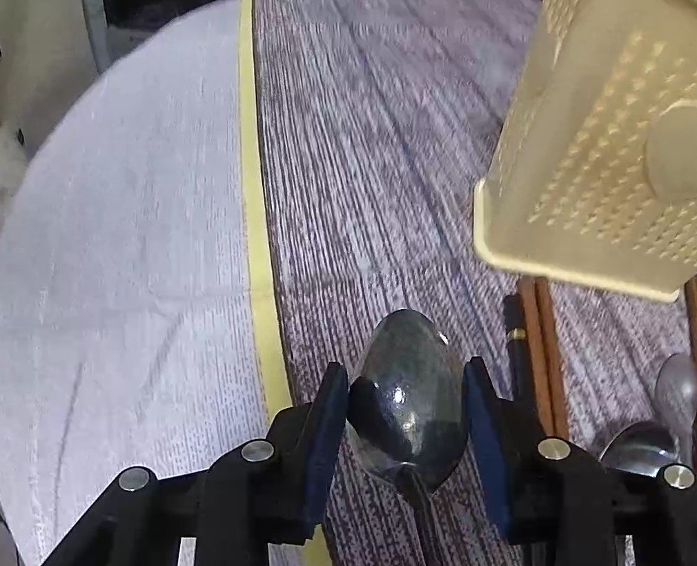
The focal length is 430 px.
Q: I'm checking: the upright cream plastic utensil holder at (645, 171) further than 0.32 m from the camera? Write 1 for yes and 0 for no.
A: 0
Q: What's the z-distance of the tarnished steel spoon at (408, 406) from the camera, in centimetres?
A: 10.7 cm
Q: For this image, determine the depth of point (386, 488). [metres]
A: 0.144 m
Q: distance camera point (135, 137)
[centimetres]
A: 23.5 cm
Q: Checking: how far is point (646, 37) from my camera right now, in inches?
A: 3.4 in
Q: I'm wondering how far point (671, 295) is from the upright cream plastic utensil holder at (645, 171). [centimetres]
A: 10.7 cm
